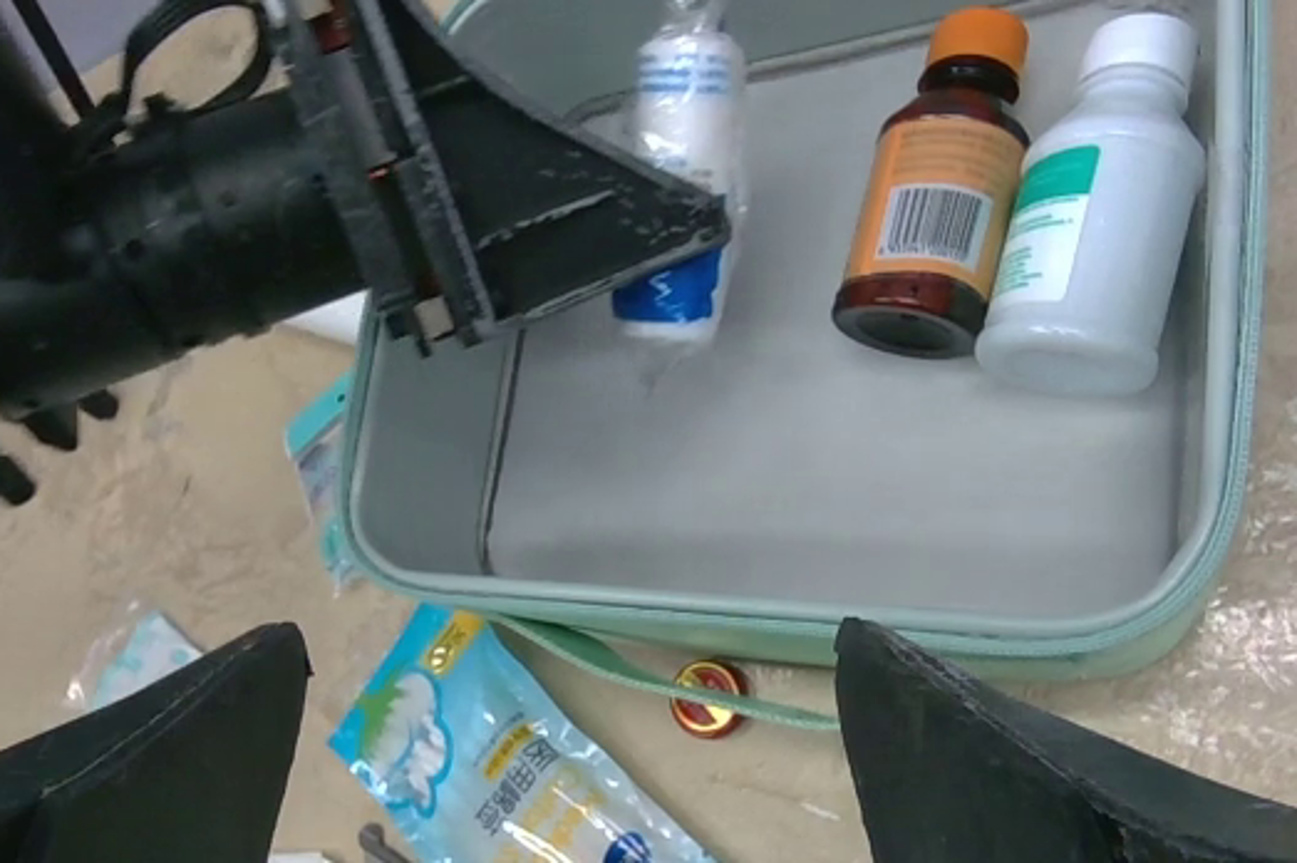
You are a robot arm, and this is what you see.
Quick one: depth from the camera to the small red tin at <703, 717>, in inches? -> Close to 12.7 in.
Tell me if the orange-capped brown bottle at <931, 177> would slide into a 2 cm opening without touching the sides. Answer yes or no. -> no
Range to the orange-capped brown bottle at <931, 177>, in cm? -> 27.7 cm from the camera.
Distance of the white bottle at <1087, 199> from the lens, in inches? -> Depth: 9.9 in.
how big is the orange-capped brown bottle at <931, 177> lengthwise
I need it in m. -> Probably 0.105 m.
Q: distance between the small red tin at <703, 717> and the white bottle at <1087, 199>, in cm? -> They're about 18.8 cm apart.
